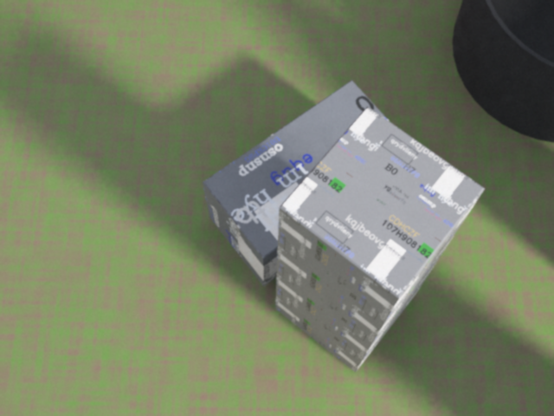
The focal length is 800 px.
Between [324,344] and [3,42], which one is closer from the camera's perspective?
[324,344]

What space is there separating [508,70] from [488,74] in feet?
0.08

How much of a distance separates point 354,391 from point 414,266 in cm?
19.8

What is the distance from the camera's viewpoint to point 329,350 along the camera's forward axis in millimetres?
543

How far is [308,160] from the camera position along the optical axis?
526 millimetres

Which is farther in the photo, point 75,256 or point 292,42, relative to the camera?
point 292,42

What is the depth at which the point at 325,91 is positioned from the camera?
62.1cm

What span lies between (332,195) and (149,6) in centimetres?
33.9

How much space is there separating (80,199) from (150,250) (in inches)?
2.59

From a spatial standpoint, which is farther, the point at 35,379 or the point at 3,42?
the point at 3,42

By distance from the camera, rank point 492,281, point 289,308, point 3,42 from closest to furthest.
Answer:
point 289,308 → point 492,281 → point 3,42

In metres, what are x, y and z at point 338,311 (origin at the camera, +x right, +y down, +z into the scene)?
(0.034, 0.058, 0.449)

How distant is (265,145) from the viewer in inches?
20.86

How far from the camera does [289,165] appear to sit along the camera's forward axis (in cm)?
52.5

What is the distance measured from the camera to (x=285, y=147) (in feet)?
1.74

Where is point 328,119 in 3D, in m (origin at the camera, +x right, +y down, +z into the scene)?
(0.035, -0.060, 0.537)

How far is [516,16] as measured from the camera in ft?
2.11

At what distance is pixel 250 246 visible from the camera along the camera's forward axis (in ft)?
1.68

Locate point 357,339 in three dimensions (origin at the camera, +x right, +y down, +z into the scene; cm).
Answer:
(4.8, 7.7, 46.7)

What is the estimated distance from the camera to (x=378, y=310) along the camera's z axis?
0.40 meters

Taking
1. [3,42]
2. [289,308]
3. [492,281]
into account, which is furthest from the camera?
[3,42]

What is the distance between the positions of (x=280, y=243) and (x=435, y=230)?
0.09 metres
